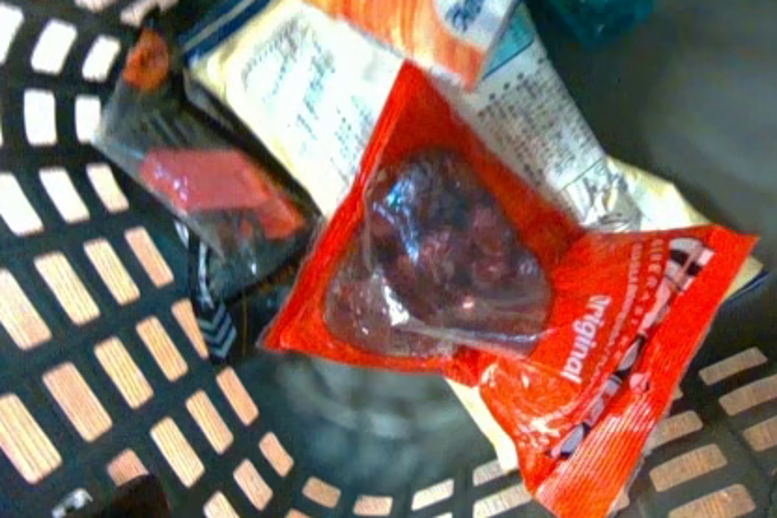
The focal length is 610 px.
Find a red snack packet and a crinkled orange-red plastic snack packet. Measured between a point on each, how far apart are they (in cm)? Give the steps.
Red snack packet: at (460, 287), depth ≈ 19.7 cm
Crinkled orange-red plastic snack packet: at (430, 0), depth ≈ 18.3 cm
Gap in the image plane ≈ 8.7 cm
Depth gap = 19.7 − 18.3 = 1.4 cm
Straight-line distance = √(gap in the image plane² + depth gap²) = √(8.7² + 1.4²) = 8.8 cm
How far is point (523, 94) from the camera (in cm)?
21.6
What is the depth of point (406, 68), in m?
0.205
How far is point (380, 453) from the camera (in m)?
0.295
